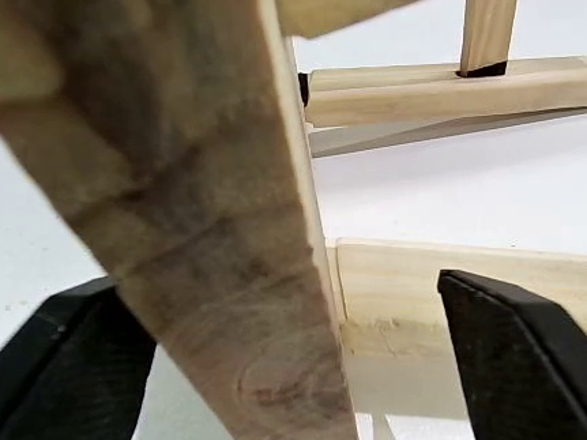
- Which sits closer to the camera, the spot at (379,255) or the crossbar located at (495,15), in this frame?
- the spot at (379,255)
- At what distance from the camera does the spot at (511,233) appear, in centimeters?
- 18 cm
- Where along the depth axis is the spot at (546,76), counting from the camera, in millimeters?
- 248 mm
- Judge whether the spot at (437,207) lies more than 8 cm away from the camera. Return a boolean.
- true
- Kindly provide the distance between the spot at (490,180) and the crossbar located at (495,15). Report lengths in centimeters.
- 9 cm
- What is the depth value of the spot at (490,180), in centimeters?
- 21 cm
